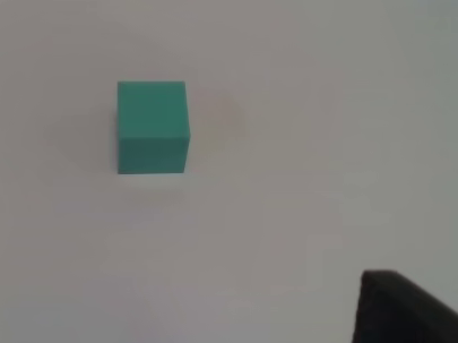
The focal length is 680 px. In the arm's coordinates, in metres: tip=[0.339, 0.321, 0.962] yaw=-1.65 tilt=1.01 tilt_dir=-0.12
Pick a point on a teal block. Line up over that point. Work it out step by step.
Teal block: pixel (152, 125)
Going straight down, the gripper lands: below the image
Error right in the image ~ 0.018 m
Error up in the image ~ 0.160 m
Image right, in the arm's axes = (cos(yaw), sin(yaw)) = (cos(-1.65), sin(-1.65)) = (-0.079, -0.997)
Image up, in the arm's axes = (-sin(yaw), cos(yaw)) = (0.997, -0.079)
Move = error right * image right + error up * image up = 0.018 * (-0.079, -0.997) + 0.160 * (0.997, -0.079) = (0.158, -0.031) m
Target = tip + move = (0.339, 0.321) + (0.158, -0.031) = (0.497, 0.290) m
Distance to move = sqrt(0.158**2 + (-0.031)**2) = 0.161 m
Lined up before moving (within 0.02 m)? 0.161 >= 0.02, so no
